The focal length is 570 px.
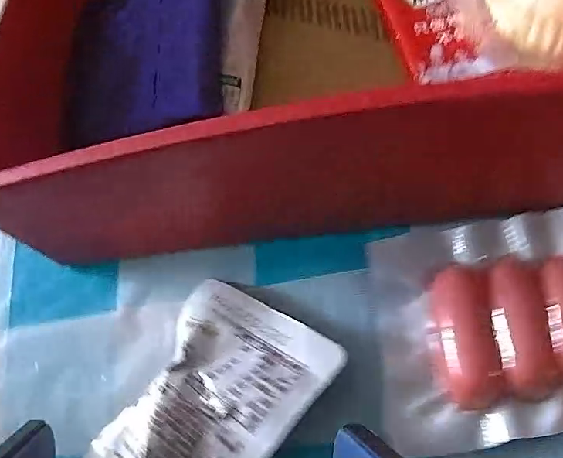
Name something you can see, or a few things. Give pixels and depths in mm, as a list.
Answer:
- red cardboard box (343, 180): 157 mm
- creased white pouch (219, 397): 161 mm
- silvery vacuum pack (520, 335): 143 mm
- dark purple packet (150, 49): 205 mm
- red printed panel (435, 26): 196 mm

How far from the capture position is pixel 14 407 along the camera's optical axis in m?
0.197

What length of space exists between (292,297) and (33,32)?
158mm

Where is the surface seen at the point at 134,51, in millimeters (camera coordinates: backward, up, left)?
(-209, 69, 54)

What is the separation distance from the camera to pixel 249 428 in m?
0.155

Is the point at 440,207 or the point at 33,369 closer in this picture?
the point at 440,207

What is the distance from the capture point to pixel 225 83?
0.211 meters

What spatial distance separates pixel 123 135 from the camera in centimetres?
19.8

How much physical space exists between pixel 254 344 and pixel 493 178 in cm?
8.5

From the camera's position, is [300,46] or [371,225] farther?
[300,46]

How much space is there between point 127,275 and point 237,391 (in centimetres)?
6.9

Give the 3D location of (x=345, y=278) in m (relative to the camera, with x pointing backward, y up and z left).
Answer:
(-0.181, -0.015, -0.020)

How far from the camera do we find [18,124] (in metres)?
0.208

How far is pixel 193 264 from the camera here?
0.651 feet

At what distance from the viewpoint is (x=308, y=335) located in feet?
0.551

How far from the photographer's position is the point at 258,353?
16.8cm

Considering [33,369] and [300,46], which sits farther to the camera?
[300,46]
